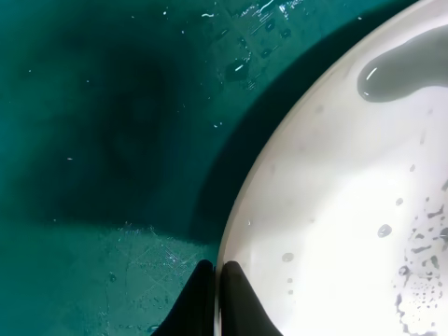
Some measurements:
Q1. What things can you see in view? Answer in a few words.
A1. White plate, water drops, teal surface, black gripper tips

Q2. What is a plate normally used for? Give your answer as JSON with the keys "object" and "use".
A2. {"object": "plate", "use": "serving and eating food"}

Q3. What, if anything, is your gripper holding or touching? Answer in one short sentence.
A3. My gripper's black fingertips appear to be gripping the rim of a white plate.

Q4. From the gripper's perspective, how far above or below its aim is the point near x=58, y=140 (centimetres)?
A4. up 4.0 centimeters

